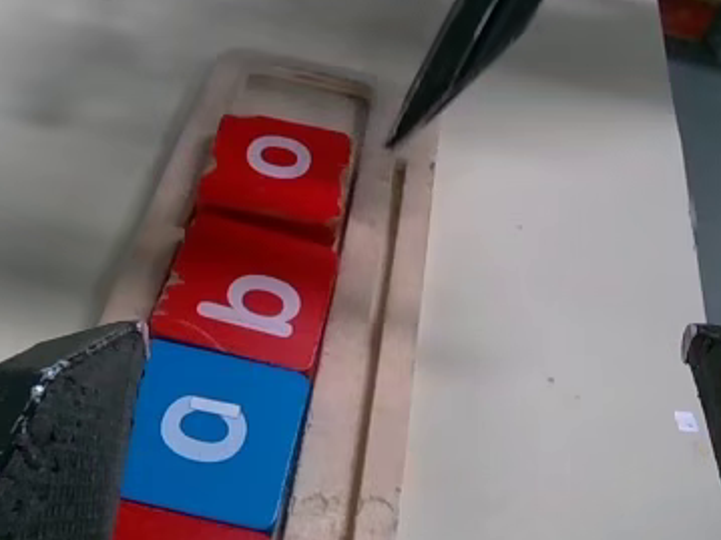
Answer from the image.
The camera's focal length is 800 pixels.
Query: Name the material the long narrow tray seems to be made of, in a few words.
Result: Pale wood
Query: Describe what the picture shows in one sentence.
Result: Red and blue tiles with white lowercase letters sit in a long, pale wooden tray on a light surface, with dark gripper parts around the edges of the view.
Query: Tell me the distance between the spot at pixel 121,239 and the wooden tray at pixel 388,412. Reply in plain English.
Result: The vector from the spot at pixel 121,239 to the wooden tray at pixel 388,412 has a length of 2.8 inches.
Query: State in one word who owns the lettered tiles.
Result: Unknown
